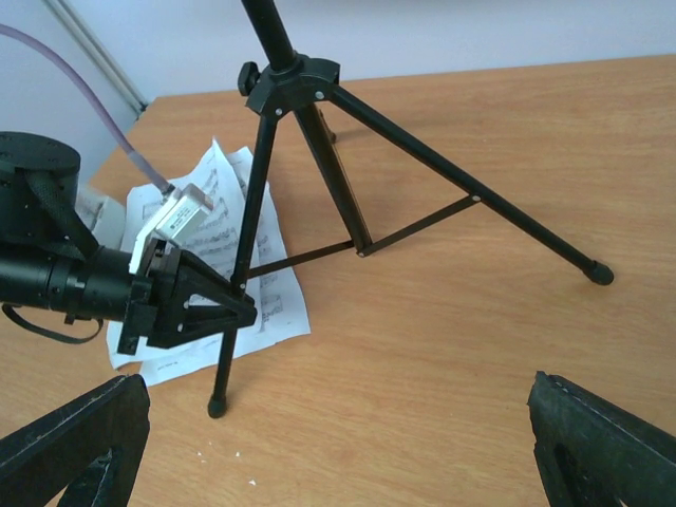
Query: What distance along the pointing axis separates the jaws from the leg at x=597, y=271? A rough figure will do.
Result: 257 mm more.
Query: Checking alignment with the leg at x=597, y=271: does the arm go left or right?
Result: Easy: right.
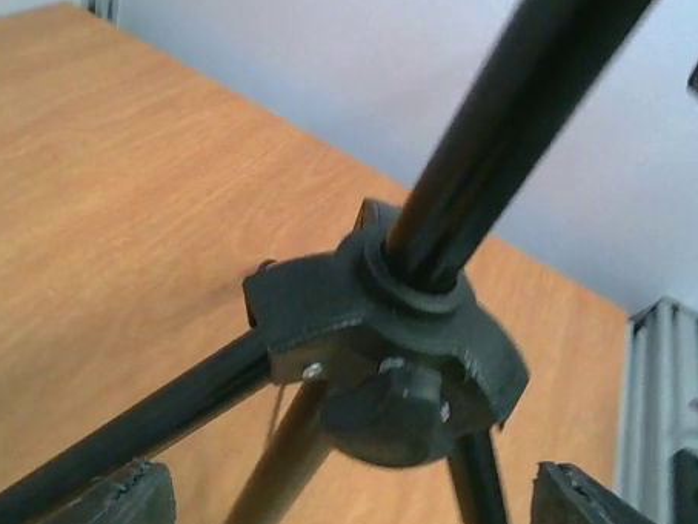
Query: What distance along the pointing axis separates the jaws from the leg at x=297, y=451? A rough figure will do.
Result: 71 mm more.
Query: Checking alignment with the stand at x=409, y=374: does the arm go left or right?
Result: Easy: right.
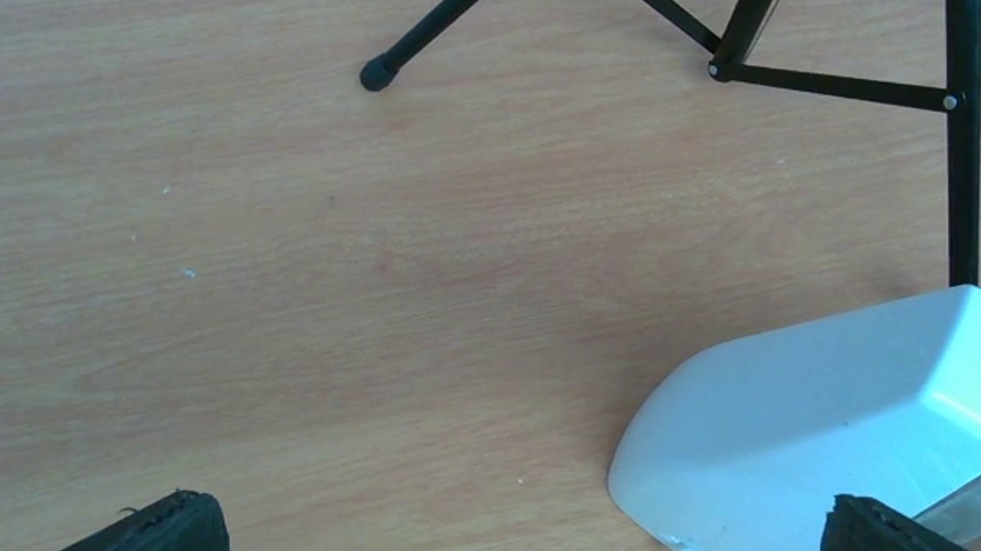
Query: What distance along the pointing axis separates the jaws from the music stand at x=957, y=99? A rough figure will do.
Result: 228 mm more.
Query: Checking alignment with the music stand at x=957, y=99: does the arm go left or right?
Result: Easy: right.
